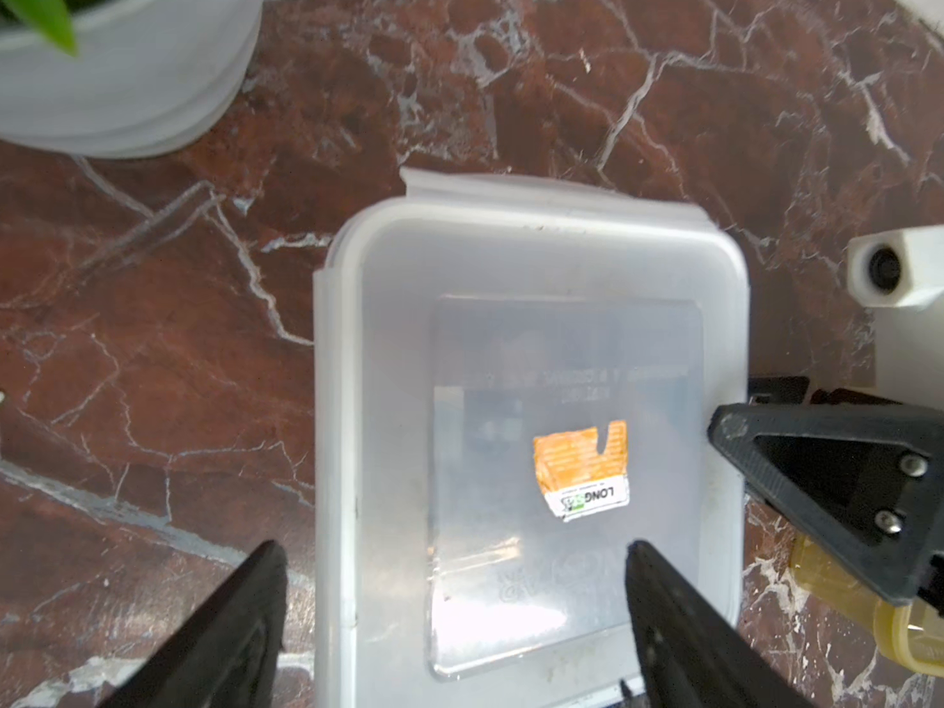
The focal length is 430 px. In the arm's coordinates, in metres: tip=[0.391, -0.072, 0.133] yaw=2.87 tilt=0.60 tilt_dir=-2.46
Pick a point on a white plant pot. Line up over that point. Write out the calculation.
White plant pot: pixel (68, 73)
Where the gripper would land: (367, 436)
Offset right in the image: about -0.075 m
Offset up in the image: about 0.094 m
Image right, in the arm's axes = (cos(yaw), sin(yaw)) = (cos(2.87), sin(2.87)) = (-0.963, 0.268)
Image up, in the arm's axes = (-sin(yaw), cos(yaw)) = (-0.268, -0.963)
Move = offset right * image right + offset up * image up = -0.075 * (-0.963, 0.268) + 0.094 * (-0.268, -0.963) = (0.047, -0.111) m
New position = tip + move = (0.391, -0.072) + (0.047, -0.111) = (0.438, -0.183) m
Distance to move = sqrt(0.047^2 + (-0.111)^2) = 0.121 m
Lined up already (within 0.02 m)? 0.121 >= 0.02, so no
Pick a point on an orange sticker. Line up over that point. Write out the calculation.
Orange sticker: pixel (580, 465)
Where the gripper would land: (367, 436)
Offset right in the image: about 0.072 m
Offset up in the image: about -0.003 m
Image right, in the arm's axes = (cos(yaw), sin(yaw)) = (cos(2.87), sin(2.87)) = (-0.963, 0.268)
Image up, in the arm's axes = (-sin(yaw), cos(yaw)) = (-0.268, -0.963)
Move = offset right * image right + offset up * image up = 0.072 * (-0.963, 0.268) + (-0.003) * (-0.268, -0.963) = (-0.069, 0.022) m
New position = tip + move = (0.391, -0.072) + (-0.069, 0.022) = (0.322, -0.050) m
Distance to move = sqrt((-0.069)^2 + 0.022^2) = 0.072 m
Lined up already (within 0.02 m)? 0.072 >= 0.02, so no
